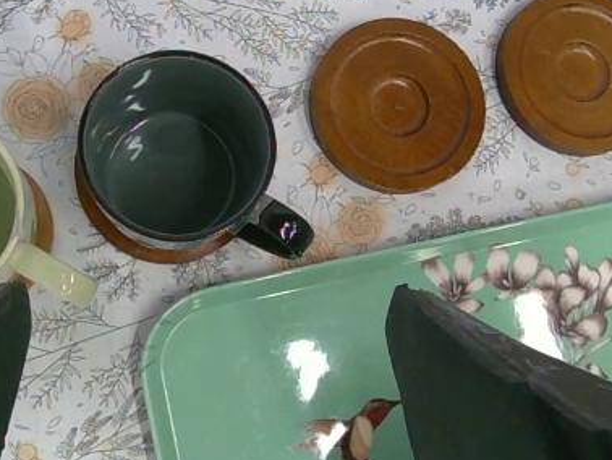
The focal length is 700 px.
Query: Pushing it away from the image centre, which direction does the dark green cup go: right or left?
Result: Left.
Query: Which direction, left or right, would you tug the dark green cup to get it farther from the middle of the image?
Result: Left.
